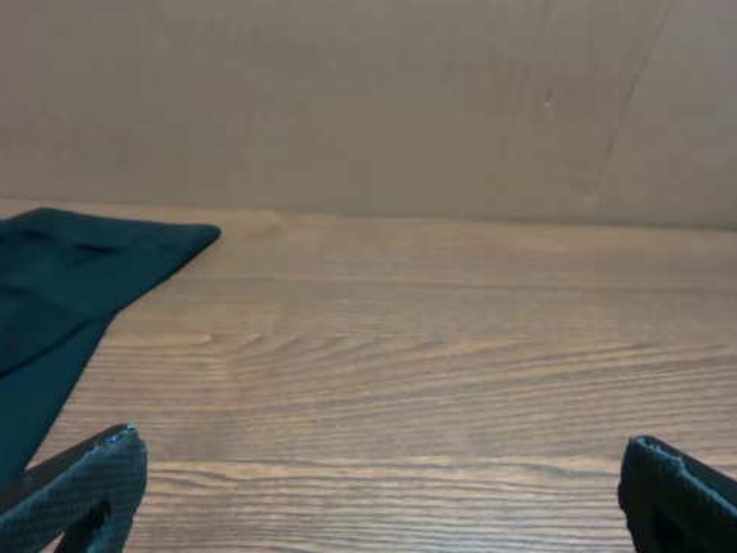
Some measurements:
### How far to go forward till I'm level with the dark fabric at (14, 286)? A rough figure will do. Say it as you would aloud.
Twenty-eight centimetres

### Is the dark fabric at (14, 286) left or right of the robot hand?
Left

